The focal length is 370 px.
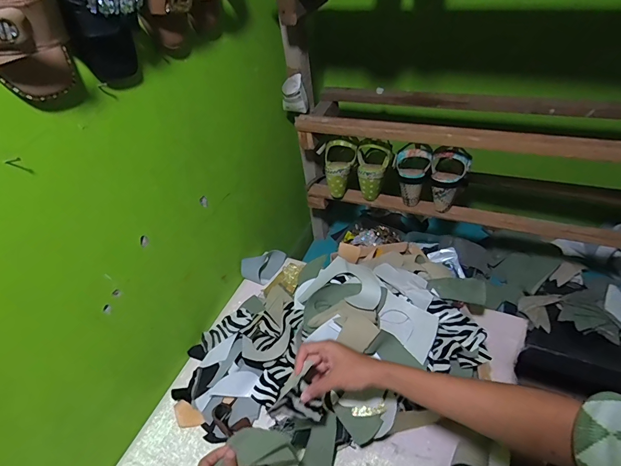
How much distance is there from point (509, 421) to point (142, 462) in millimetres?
596

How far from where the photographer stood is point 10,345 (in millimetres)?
455

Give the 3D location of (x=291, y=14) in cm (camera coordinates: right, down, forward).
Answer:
(-3.7, -41.7, 70.2)

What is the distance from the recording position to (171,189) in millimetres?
638

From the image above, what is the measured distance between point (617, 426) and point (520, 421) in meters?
0.097

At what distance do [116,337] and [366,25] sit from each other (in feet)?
3.208

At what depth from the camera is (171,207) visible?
25.48 inches

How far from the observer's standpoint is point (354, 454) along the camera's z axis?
2.027ft

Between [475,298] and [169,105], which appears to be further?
[475,298]

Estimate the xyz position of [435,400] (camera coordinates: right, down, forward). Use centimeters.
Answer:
(15.1, 20.3, 44.5)

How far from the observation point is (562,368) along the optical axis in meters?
0.871

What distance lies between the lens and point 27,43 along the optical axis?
35.0 cm

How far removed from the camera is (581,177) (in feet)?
2.909

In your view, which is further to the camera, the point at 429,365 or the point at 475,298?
the point at 475,298

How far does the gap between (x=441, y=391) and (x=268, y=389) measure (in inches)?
13.99

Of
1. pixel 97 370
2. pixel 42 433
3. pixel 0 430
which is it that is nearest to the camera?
pixel 0 430

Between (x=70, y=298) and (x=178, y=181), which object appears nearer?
(x=70, y=298)

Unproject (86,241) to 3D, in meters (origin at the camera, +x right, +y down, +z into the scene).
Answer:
(-0.307, 0.011, 0.504)

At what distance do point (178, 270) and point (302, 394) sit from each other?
340mm

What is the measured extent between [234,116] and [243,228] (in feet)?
0.852

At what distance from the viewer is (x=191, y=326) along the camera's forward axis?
30.32 inches

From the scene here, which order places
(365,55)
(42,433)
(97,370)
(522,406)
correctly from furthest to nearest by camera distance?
(365,55) → (97,370) → (42,433) → (522,406)

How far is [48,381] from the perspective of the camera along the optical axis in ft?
1.647
